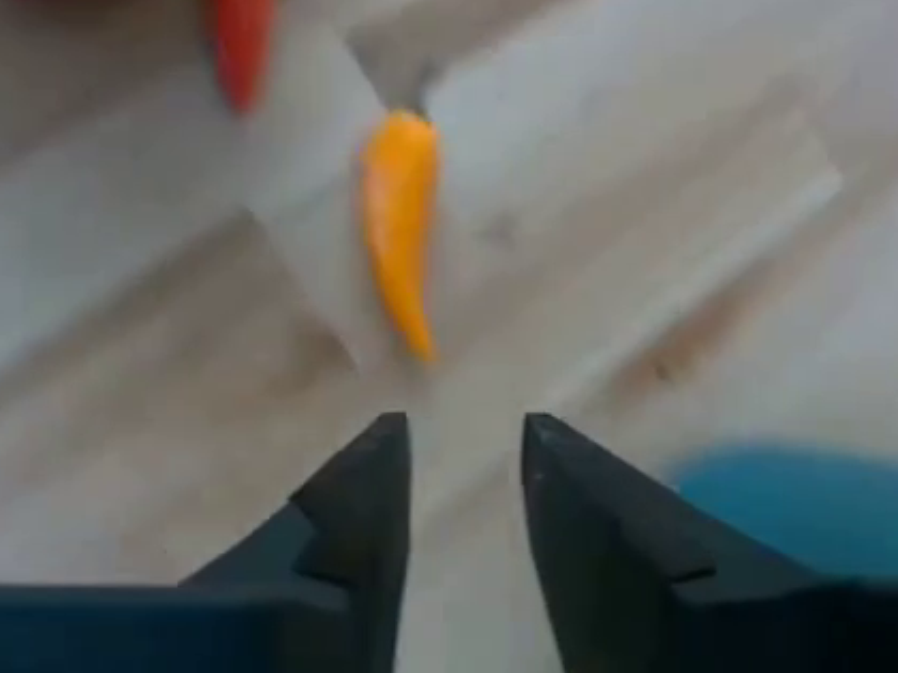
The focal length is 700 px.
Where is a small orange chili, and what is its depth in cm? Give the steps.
Position in the image: (400, 229)
Endpoints: (396, 331), (401, 111)
Span in pixels = sqrt((401 - 396)**2 + (331 - 111)**2) = 220 px
Real span ~ 5.2 cm
Distance from the camera = focal length * real span / span in pixels = 700 * 5.2 / 220 = 16.5 cm
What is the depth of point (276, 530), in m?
0.067
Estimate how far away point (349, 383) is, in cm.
16.6
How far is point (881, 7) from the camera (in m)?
0.207
